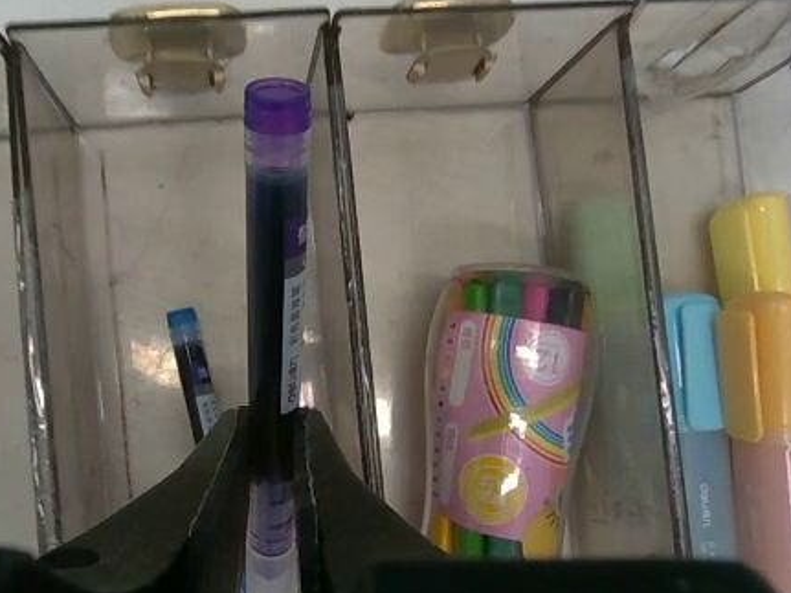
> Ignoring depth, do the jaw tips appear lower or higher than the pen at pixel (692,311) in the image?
lower
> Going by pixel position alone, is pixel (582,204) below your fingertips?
no
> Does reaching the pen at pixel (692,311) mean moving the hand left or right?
right
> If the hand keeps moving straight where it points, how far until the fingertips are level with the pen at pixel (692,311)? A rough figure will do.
about 0.08 m
